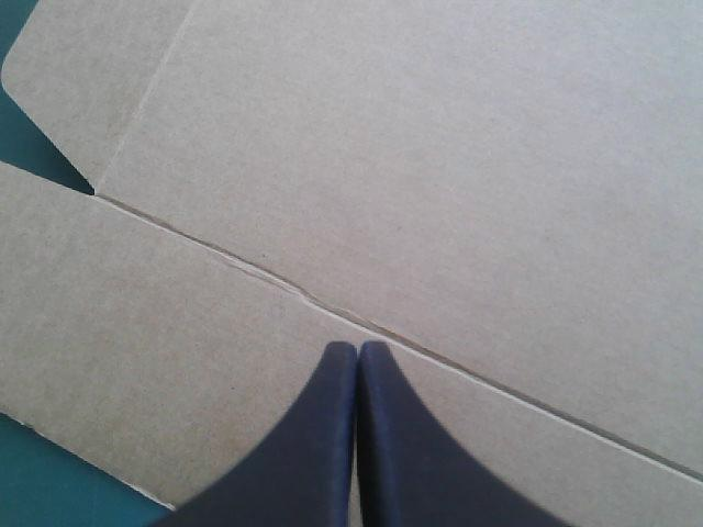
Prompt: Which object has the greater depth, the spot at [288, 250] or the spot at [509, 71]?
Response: the spot at [509, 71]

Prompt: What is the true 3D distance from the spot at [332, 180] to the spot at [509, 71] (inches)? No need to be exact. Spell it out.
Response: five inches

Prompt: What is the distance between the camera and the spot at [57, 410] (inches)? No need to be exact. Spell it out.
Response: nine inches

